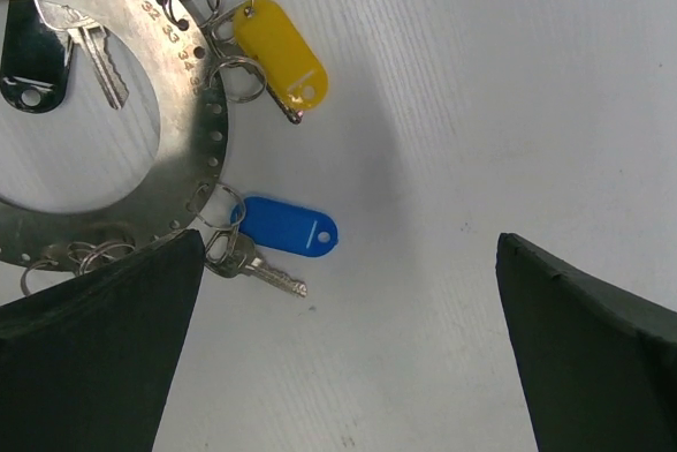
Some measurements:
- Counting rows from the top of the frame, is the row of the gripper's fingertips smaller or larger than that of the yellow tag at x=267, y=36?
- Larger
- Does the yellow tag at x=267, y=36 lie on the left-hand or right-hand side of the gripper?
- Left
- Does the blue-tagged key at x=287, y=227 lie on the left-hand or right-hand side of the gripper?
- Left
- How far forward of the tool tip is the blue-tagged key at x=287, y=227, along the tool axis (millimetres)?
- 46 millimetres
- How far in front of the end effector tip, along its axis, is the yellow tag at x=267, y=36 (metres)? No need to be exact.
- 0.09 metres
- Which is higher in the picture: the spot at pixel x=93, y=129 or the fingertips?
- The spot at pixel x=93, y=129
